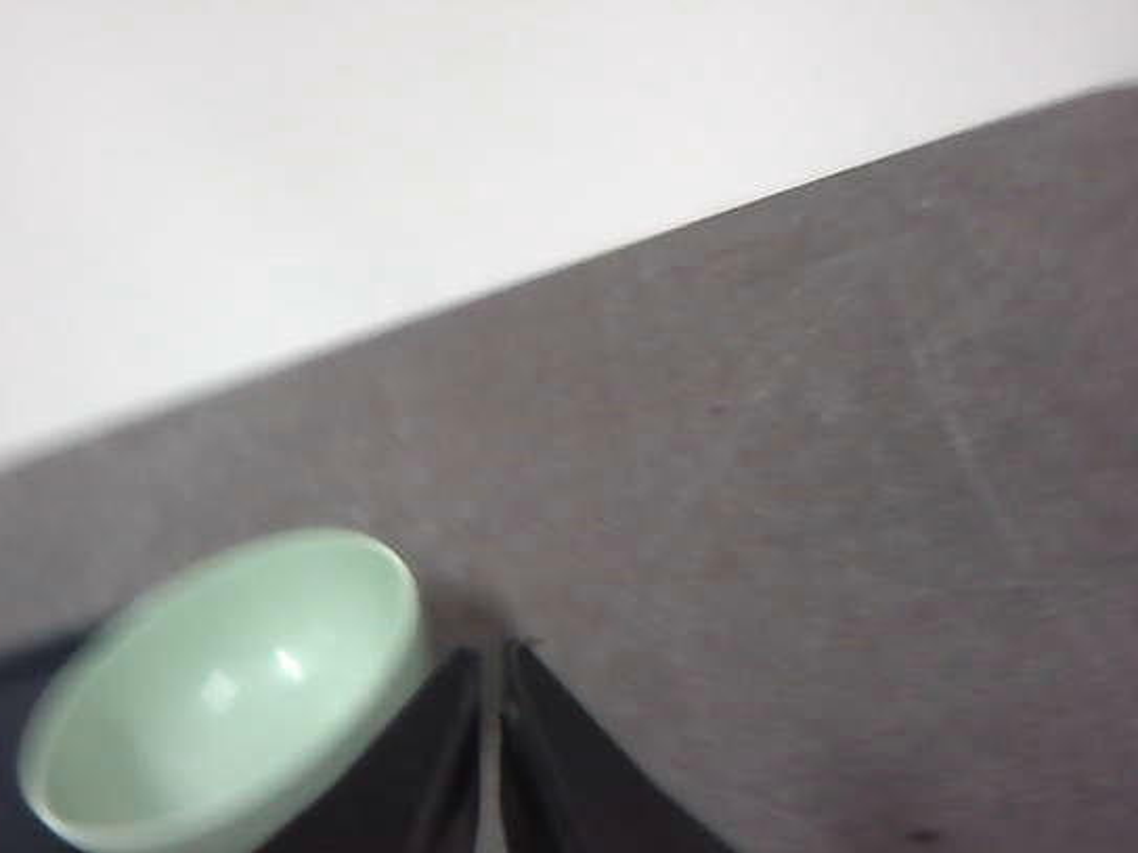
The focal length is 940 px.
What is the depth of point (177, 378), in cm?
75.5
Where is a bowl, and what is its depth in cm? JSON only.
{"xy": [221, 703], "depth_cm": 38.4}
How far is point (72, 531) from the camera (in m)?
0.611
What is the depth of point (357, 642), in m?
0.370
